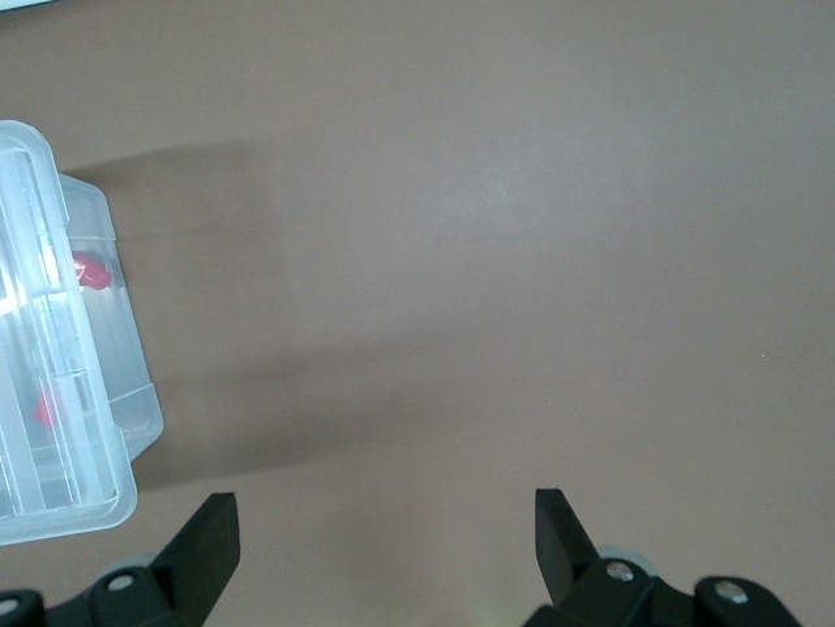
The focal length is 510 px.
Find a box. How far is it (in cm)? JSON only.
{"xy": [80, 405], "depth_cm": 49.9}
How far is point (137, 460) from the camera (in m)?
0.674
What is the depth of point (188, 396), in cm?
66.2
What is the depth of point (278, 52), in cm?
60.6
